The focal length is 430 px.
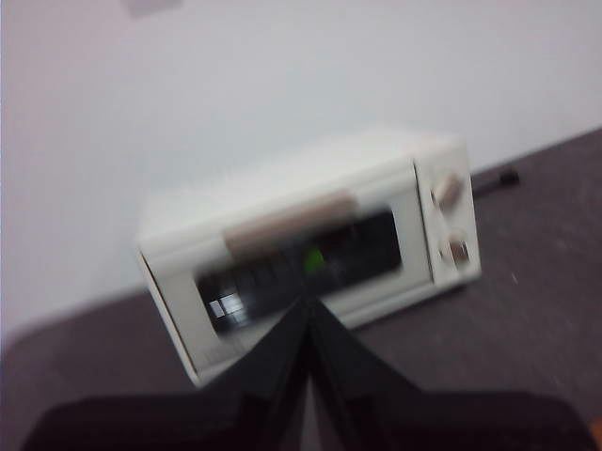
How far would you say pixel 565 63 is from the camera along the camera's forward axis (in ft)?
2.943

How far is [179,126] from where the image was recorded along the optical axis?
2.413ft

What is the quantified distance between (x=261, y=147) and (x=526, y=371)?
0.555m

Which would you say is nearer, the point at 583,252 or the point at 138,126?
the point at 583,252

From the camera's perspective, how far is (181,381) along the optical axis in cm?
52.1

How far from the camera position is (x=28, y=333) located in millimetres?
740

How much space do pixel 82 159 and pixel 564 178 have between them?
0.843 m

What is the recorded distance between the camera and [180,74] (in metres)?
0.711

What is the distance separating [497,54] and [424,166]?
21.35 inches

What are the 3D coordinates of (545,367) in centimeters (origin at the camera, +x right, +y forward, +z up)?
(22.7, 41.1, -13.6)

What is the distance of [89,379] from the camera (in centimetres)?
57.2

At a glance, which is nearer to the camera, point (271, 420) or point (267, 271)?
point (271, 420)

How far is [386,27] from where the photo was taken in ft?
2.541

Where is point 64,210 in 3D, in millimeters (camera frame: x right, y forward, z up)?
(-416, 733, 26)

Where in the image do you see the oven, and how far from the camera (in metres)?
[310,248], 0.460 metres

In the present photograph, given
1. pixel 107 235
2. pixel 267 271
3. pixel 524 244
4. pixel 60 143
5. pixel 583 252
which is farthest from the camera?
pixel 107 235

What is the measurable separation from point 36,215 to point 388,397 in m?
0.816

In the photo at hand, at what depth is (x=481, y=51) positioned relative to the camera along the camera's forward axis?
83.7 cm
